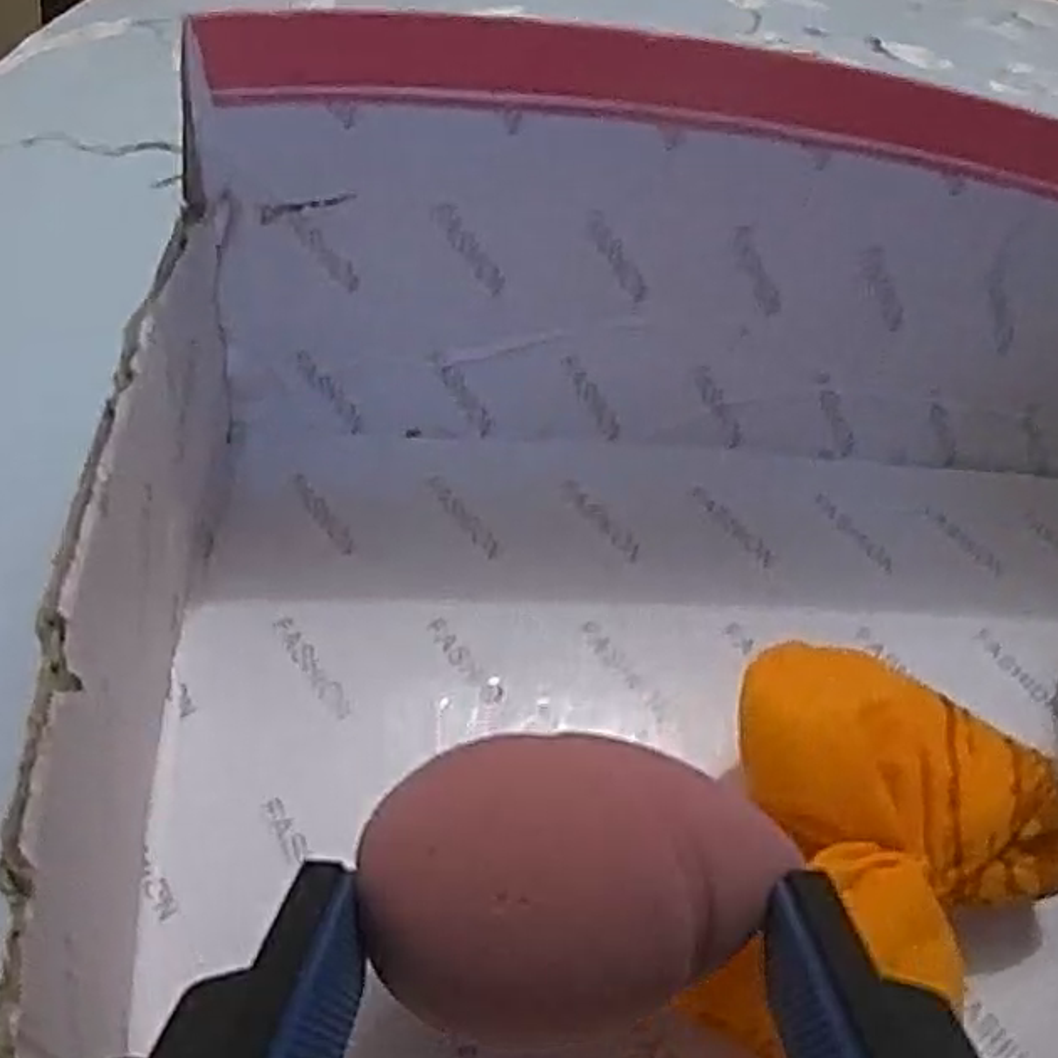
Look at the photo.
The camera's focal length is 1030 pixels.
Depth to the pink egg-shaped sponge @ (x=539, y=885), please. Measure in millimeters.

Somewhere near 108 mm.

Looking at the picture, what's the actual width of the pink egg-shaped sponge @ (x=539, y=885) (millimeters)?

The pink egg-shaped sponge @ (x=539, y=885): about 44 mm.

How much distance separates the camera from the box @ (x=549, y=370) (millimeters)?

Estimated at 199 mm.

